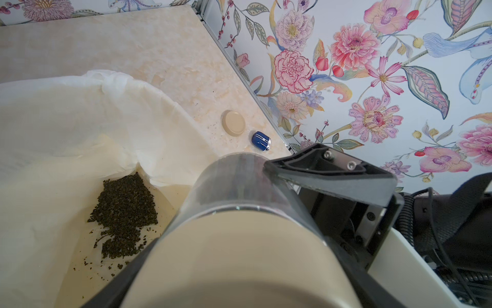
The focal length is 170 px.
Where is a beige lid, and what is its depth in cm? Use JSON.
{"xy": [233, 120], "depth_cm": 59.6}
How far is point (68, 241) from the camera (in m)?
0.284
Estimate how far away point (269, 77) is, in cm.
68.8
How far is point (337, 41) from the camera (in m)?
0.499
